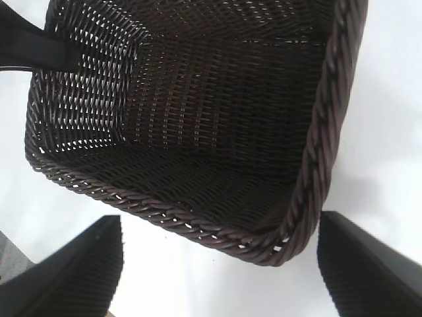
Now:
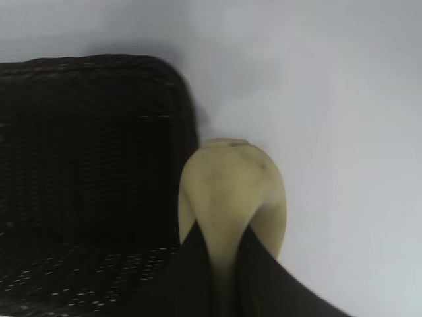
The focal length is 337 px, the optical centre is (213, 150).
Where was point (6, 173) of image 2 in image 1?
[130, 93]
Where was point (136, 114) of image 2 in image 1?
[268, 40]
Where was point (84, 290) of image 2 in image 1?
[180, 200]
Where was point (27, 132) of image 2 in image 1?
[156, 56]
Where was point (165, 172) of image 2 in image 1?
[287, 108]
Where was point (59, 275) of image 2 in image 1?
[157, 185]
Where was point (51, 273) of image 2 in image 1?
[151, 182]
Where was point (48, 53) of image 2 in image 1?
out of view
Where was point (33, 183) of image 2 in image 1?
[151, 105]
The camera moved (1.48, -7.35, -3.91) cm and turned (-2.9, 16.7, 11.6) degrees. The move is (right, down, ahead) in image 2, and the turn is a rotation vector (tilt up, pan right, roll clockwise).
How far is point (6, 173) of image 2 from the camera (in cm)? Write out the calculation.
Match in image 1: (130, 93)
Lens distortion: small
Without the rotation = (130, 93) rotated by (2.9, -16.7, -11.6) degrees = (0, 98)
Shift in y = 98 - 173 = -75 px
Pixels from centre = 98 - 150 = -52 px
Depth = (focal length * move down - pixels from centre * move ahead) / shift = (337 * (-7.35) - (-52) * (-3.91)) / (-75) = (-2476.95 - 203.32) / (-75) = -2680.27 / (-75) = 35.7 cm
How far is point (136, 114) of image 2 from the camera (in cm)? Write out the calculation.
Match in image 1: (268, 40)
Lens distortion: small
Without the rotation = (268, 40) rotated by (2.9, -16.7, -11.6) degrees = (144, 21)
Shift in y = 21 - 114 = -93 px
Pixels from centre = 21 - 150 = -129 px
Depth = (focal length * move down - pixels from centre * move ahead) / shift = (337 * (-7.35) - (-129) * (-3.91)) / (-93) = (-2476.95 - 504.39) / (-93) = -2981.34 / (-93) = 32.1 cm
